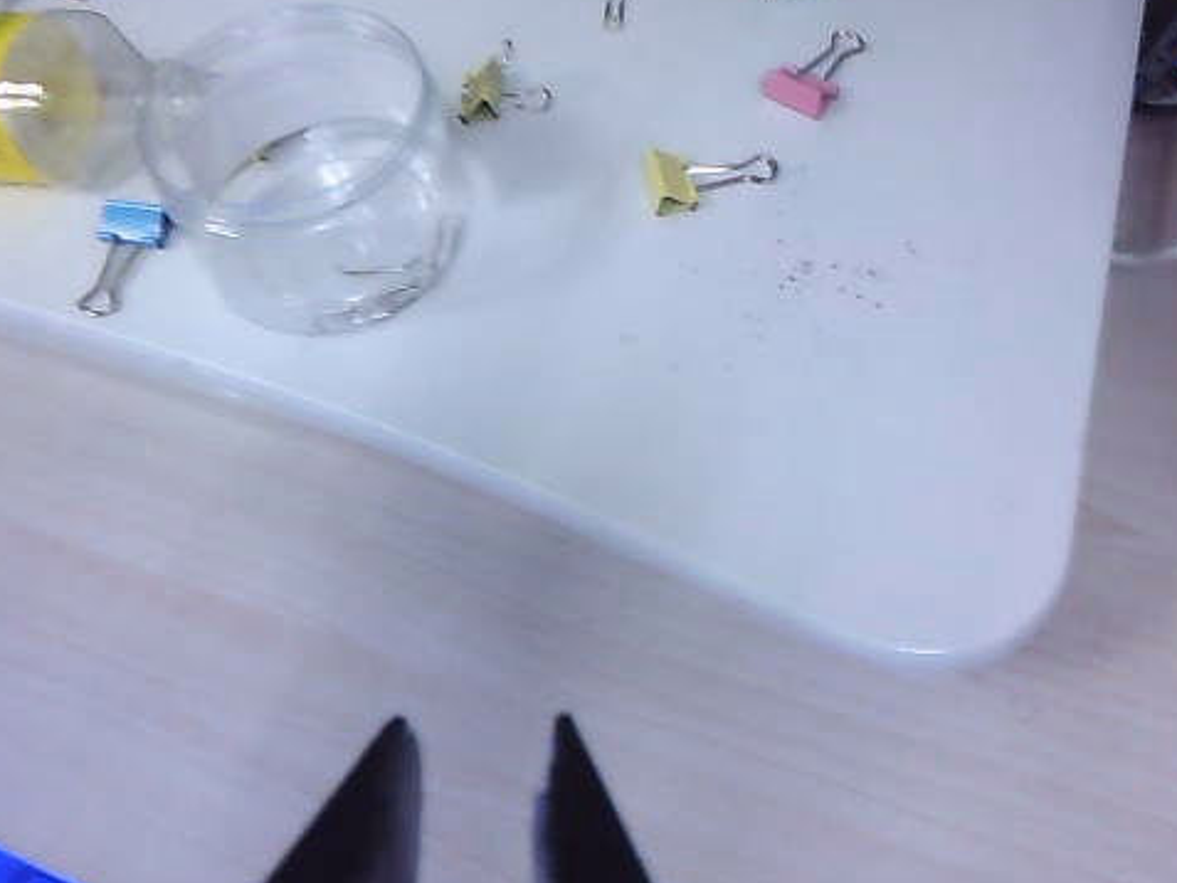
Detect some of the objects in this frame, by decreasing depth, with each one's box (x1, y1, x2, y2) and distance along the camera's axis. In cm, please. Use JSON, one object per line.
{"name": "yellow binder clip", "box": [456, 39, 553, 126], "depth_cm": 45.0}
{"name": "clear plastic jar", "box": [141, 7, 461, 333], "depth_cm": 45.0}
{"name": "pink binder clip", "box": [760, 30, 869, 118], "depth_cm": 43.3}
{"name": "blue binder clip", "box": [76, 200, 173, 318], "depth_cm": 42.7}
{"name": "yellow binder clip", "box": [644, 148, 780, 217], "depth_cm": 41.6}

